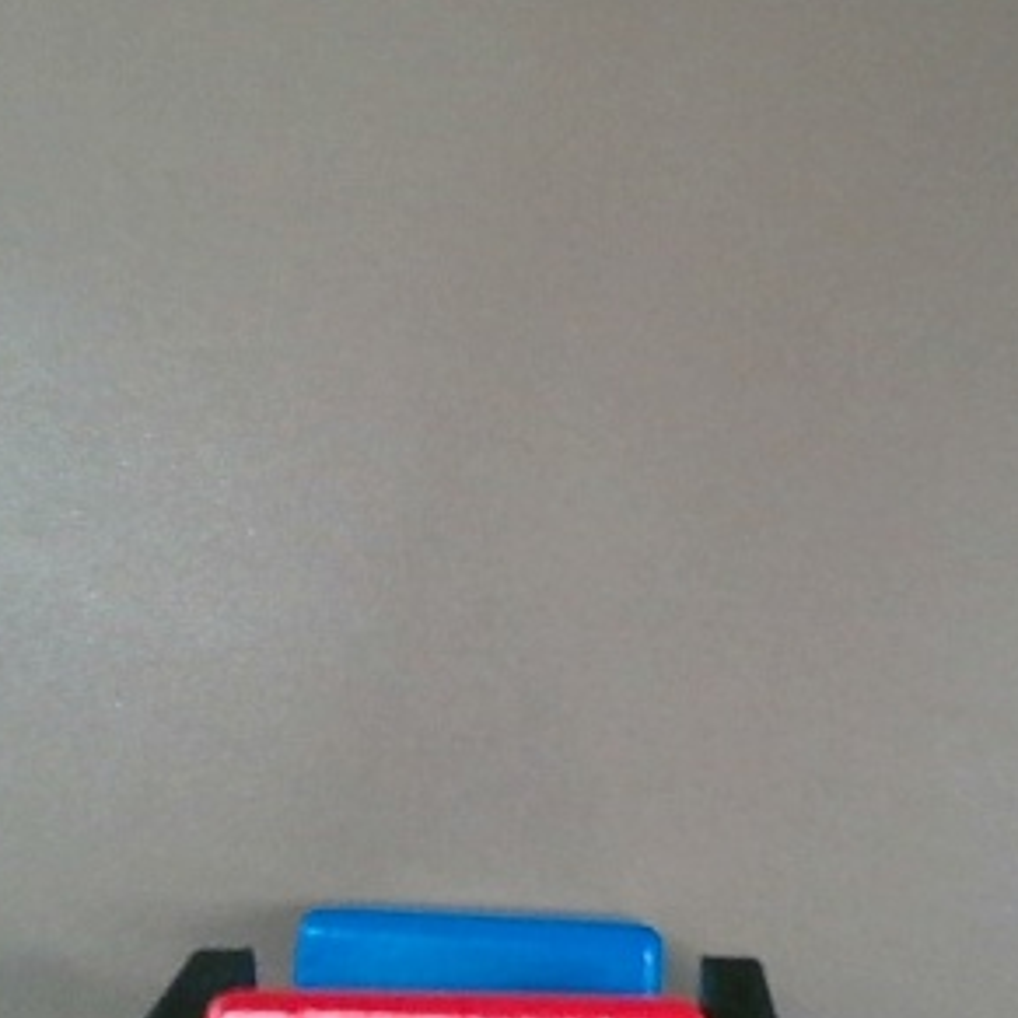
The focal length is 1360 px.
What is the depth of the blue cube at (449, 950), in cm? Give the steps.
Real size ≈ 5.0 cm
Edge pixels: (295, 948), (666, 954)
Size in pixels = √((666 − 295)² + (954 − 948)²) = 371 px
Depth = focal length × real size / size in pixels = 1360 × 5.0 / 371 = 18.3 cm
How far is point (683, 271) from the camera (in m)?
0.254
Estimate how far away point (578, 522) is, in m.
0.243
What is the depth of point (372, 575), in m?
0.239
